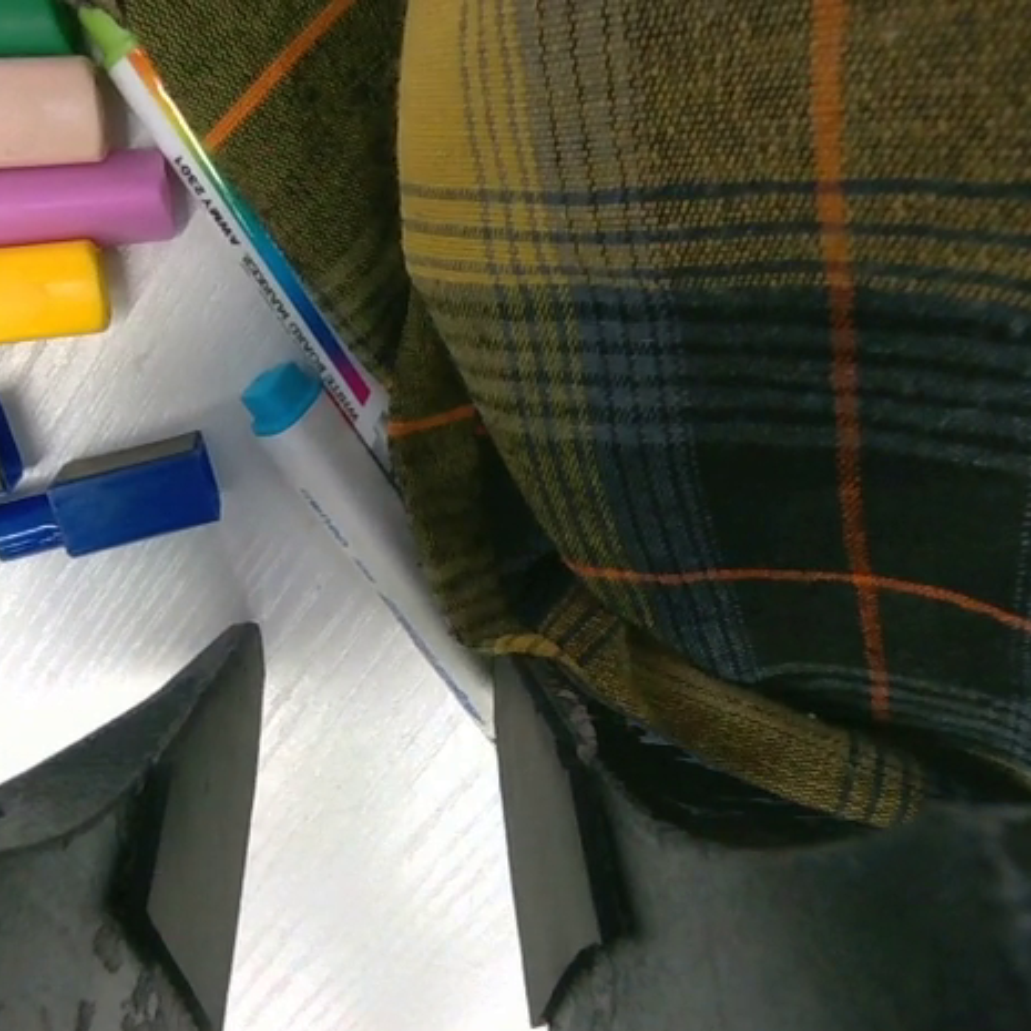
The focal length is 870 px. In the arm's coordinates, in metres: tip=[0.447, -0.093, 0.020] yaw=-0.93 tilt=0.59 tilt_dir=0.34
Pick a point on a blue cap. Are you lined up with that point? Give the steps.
Blue cap: pixel (282, 393)
Spot straight below the gripper: (369, 631)
Offset right in the picture ≈ -0.014 m
Offset up in the picture ≈ 0.044 m
Picture right, in the arm's axes = (cos(yaw), sin(yaw)) = (cos(-0.93), sin(-0.93)) = (0.598, -0.802)
Picture up, in the arm's axes = (-sin(yaw), cos(yaw)) = (0.802, 0.598)
Move = offset right × picture right + offset up × picture up = -0.014 × (0.598, -0.802) + 0.044 × (0.802, 0.598) = (0.027, 0.038) m
New position = tip + move = (0.447, -0.093) + (0.027, 0.038) = (0.474, -0.055) m
Distance to move = √(0.027² + 0.038²) = 0.047 m
Lined up (within 0.02 m)? 0.047 ≥ 0.02, so no
